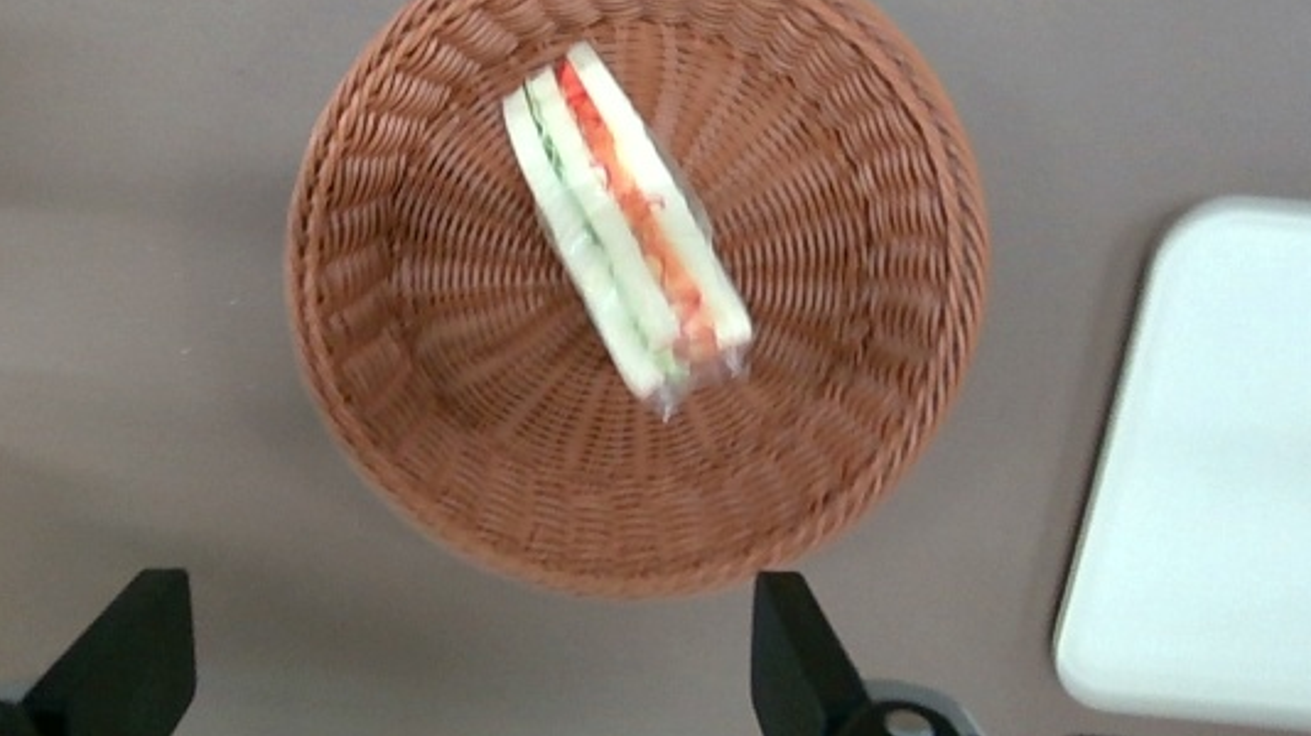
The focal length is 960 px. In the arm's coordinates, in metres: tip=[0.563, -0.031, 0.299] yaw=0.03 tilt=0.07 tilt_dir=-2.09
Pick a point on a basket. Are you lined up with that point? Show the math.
Basket: at (425, 418)
Going straight down, the gripper lands at: (543, 256)
Offset right in the image ≈ -0.057 m
Offset up in the image ≈ -0.077 m
Image right, in the arm's axes = (cos(yaw), sin(yaw)) = (cos(0.03), sin(0.03)) = (1.000, 0.030)
Image up, in the arm's axes = (-sin(yaw), cos(yaw)) = (-0.030, 1.000)
Move = offset right * image right + offset up * image up = -0.057 * (1.000, 0.030) + (-0.077) * (-0.030, 1.000) = (-0.055, -0.079) m
New position = tip + move = (0.563, -0.031) + (-0.055, -0.079) = (0.508, -0.110) m
Length of the move = sqrt((-0.055)^2 + (-0.079)^2) = 0.096 m
Lined up (within 0.02 m)? 0.096 >= 0.02, so no
